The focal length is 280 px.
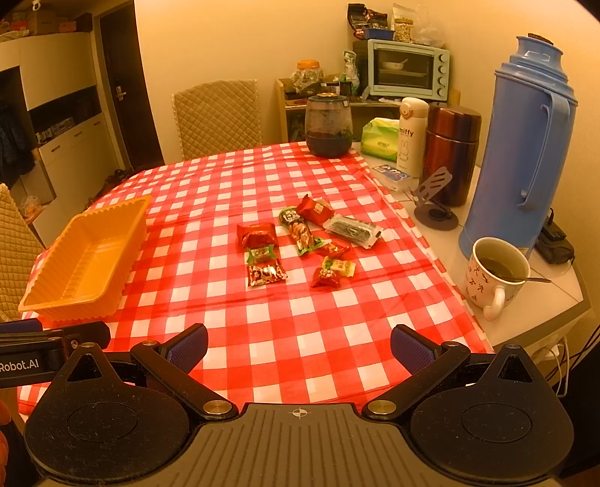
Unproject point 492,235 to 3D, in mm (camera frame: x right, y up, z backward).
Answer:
(280, 35, -336)

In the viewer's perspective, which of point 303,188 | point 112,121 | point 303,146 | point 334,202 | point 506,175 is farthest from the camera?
point 112,121

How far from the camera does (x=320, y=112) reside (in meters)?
0.638

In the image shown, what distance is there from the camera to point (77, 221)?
463 millimetres

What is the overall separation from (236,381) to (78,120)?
10.722 feet

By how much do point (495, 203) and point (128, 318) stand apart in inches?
21.51

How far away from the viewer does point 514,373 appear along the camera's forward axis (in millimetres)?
65

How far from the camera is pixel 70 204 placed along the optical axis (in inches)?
75.34

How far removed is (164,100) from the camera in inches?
50.85

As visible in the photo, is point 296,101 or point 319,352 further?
point 296,101

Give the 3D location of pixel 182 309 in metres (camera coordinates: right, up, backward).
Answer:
(-0.158, -0.068, -0.353)

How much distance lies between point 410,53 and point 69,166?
2822 millimetres

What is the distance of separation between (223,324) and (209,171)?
1.614 feet

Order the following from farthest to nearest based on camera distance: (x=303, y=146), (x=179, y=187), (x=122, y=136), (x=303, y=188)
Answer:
(x=122, y=136), (x=303, y=146), (x=179, y=187), (x=303, y=188)

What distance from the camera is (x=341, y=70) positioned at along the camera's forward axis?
130.3 centimetres

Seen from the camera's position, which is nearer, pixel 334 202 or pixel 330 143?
pixel 334 202

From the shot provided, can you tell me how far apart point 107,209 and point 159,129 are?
122.3cm

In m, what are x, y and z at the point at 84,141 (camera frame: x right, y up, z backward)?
(-2.187, 1.202, -2.053)

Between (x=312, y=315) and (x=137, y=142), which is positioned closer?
(x=312, y=315)

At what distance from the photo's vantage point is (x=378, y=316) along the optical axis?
12.91 inches

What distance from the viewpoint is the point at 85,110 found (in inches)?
81.26

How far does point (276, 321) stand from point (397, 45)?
1361 mm

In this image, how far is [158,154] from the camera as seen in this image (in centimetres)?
294.6
